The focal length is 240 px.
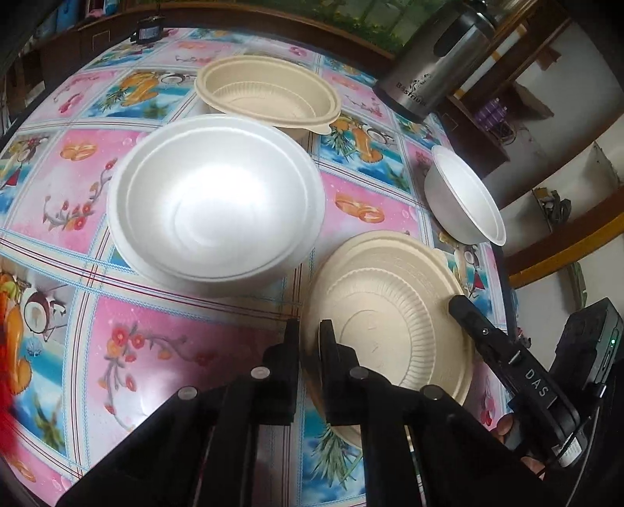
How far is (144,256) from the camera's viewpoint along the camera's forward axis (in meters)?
0.096

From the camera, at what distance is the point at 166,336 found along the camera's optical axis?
12.0cm

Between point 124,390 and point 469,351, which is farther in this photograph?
point 469,351

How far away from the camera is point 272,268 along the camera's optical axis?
0.117 meters

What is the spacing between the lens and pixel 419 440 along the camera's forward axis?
2.16 inches

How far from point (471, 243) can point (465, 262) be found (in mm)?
28

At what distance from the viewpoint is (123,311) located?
4.48 inches

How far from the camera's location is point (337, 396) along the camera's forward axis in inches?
2.83

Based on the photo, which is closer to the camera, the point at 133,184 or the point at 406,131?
the point at 133,184

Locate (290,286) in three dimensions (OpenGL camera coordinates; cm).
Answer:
(-1.3, -1.5, -16.4)

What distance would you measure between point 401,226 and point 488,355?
152 millimetres

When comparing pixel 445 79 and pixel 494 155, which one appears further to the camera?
pixel 494 155

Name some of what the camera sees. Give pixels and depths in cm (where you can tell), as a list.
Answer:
- flask [429, 70]
- beige plate [390, 312]: 17.4 cm
- beige bowl [269, 94]: 23.1 cm
- white plate [218, 203]: 15.9 cm
- white bowl [464, 195]: 28.8 cm

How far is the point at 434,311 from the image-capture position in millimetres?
171

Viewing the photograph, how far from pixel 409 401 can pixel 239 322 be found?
0.108m

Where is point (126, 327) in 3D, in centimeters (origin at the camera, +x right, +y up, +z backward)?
(-11.1, -3.8, -11.1)

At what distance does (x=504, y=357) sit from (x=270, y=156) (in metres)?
0.203

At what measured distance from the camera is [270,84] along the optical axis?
0.733ft
